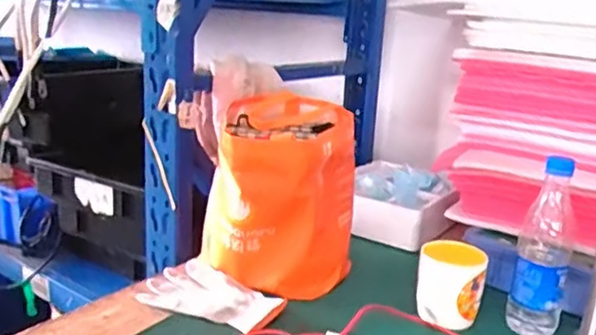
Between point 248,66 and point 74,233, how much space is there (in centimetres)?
54.3

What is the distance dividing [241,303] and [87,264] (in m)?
0.591

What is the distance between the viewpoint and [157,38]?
0.841 metres

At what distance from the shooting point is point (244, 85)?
93.3 cm

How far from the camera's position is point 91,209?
1.085 metres

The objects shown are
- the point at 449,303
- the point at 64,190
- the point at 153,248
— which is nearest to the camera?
the point at 449,303

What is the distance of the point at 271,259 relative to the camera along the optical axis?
790 mm

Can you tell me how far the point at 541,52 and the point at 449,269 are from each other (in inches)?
14.82

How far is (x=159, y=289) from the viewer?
79.4 cm

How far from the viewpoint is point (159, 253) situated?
948 mm

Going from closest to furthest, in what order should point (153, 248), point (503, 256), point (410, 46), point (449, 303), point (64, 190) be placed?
point (449, 303) → point (503, 256) → point (153, 248) → point (64, 190) → point (410, 46)

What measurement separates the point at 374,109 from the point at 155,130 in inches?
22.62

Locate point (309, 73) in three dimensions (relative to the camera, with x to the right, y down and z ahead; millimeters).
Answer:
(21, -171, 1084)

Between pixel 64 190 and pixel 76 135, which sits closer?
pixel 64 190

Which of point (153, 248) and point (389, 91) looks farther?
point (389, 91)

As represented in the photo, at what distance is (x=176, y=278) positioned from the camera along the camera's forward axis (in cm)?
81.8

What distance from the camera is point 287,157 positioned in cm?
73.0

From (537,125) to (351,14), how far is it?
20.06 inches

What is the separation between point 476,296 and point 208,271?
0.360m

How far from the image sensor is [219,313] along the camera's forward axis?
73.7cm

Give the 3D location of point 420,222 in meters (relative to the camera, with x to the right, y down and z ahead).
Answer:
(0.198, 0.090, 0.964)

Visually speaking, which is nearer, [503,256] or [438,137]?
[503,256]

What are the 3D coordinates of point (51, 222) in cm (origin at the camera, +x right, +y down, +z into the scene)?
(-49.1, 10.9, 119.1)
